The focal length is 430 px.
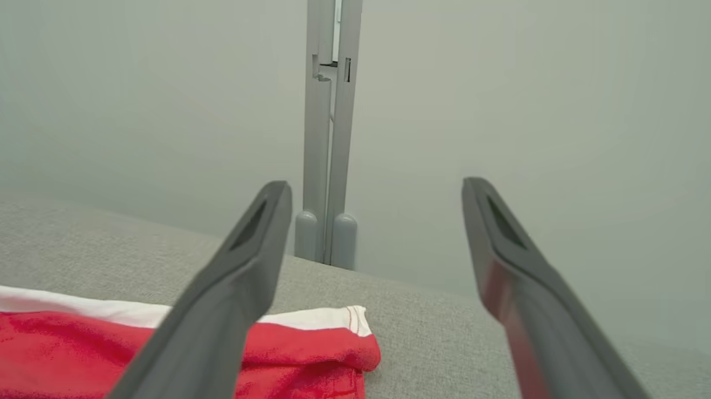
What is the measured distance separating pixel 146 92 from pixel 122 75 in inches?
2.05

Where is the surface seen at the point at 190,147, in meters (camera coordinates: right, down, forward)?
(-0.287, -0.090, 0.742)

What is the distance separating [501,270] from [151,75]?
2.466 feet

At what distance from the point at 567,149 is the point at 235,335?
605mm

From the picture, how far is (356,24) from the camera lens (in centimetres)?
58.5

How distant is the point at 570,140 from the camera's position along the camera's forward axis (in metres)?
0.579

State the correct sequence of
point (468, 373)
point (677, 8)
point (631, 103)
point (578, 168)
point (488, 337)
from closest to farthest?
point (468, 373), point (488, 337), point (677, 8), point (631, 103), point (578, 168)

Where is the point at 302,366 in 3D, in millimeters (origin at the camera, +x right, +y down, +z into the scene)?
(-33, 102, 273)

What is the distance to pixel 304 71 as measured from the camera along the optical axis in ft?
2.059

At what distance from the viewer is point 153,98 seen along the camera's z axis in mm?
719

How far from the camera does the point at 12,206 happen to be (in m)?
0.451

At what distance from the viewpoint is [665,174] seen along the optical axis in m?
0.566

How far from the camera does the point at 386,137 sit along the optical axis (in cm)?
65.1

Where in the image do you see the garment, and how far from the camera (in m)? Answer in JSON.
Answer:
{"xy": [64, 369], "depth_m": 0.251}

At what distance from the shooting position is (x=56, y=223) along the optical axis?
17.00 inches

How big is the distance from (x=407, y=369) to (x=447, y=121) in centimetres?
39.3

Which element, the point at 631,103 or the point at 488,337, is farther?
the point at 631,103

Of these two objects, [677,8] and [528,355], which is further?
[677,8]
